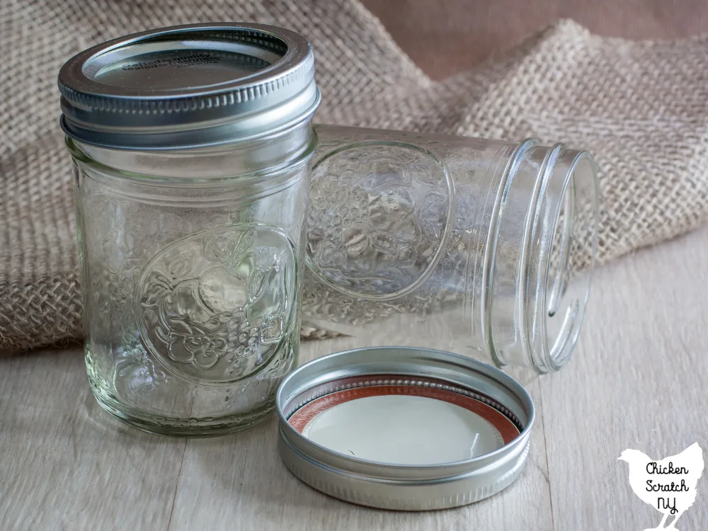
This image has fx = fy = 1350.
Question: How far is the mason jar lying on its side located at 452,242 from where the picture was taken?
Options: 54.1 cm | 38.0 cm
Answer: 38.0 cm

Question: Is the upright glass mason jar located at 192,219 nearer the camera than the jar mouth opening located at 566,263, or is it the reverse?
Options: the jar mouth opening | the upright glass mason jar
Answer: the upright glass mason jar

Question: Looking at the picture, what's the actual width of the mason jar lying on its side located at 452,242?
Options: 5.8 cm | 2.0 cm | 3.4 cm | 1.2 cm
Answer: 5.8 cm

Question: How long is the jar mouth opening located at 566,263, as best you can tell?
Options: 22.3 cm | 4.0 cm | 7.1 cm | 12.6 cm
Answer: 7.1 cm

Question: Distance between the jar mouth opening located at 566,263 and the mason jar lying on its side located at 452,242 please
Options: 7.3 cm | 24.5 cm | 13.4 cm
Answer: 7.3 cm

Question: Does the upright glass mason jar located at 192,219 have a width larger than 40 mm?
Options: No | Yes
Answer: Yes

